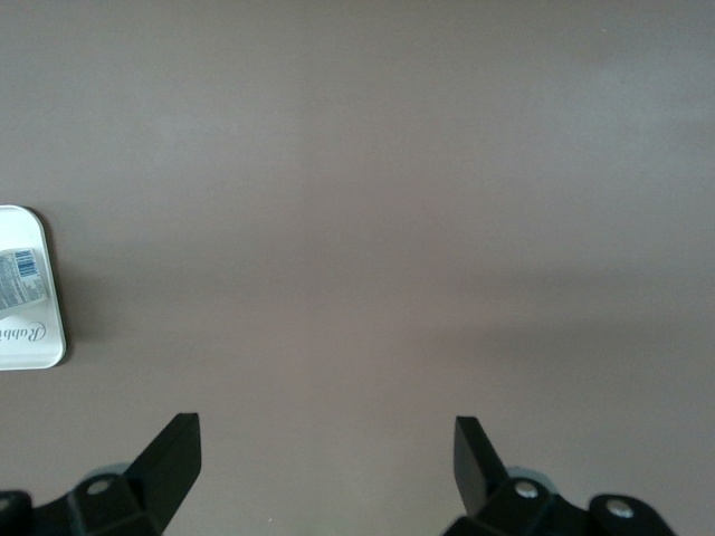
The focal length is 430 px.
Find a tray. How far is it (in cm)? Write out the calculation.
Position in the image: (28, 348)
Endpoints: (33, 213), (33, 369)
Apparent size = 369 − 213 = 156 px
Actual size ≈ 21.0 cm
Distance from the camera = focal length × actual size / apparent size = 430 × 21.0 / 156 = 57.9 cm
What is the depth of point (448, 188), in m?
0.535
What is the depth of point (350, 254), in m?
0.553
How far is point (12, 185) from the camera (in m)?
0.545
